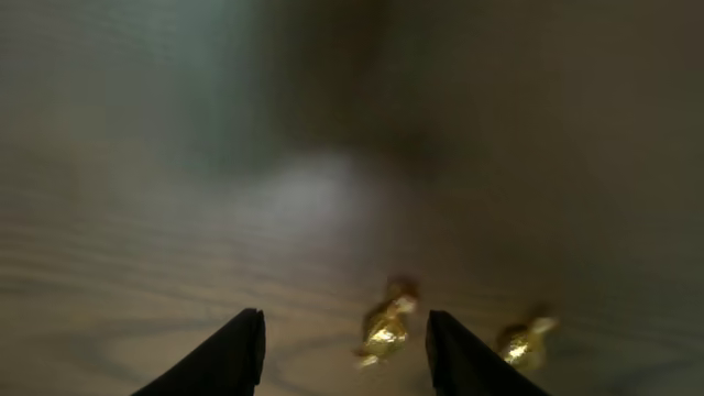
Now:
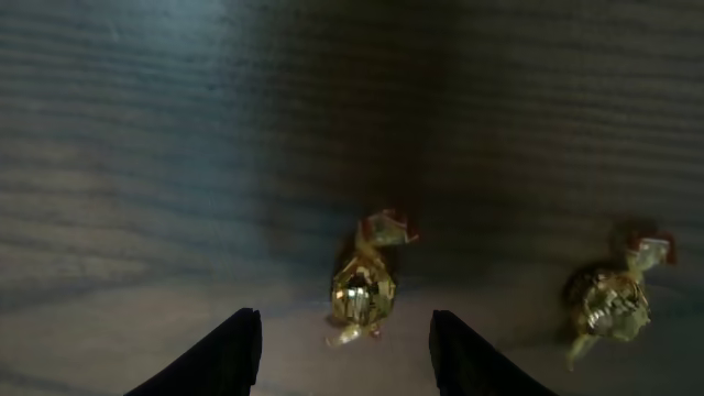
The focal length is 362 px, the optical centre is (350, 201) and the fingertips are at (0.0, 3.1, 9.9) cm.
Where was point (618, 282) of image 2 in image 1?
[526, 338]
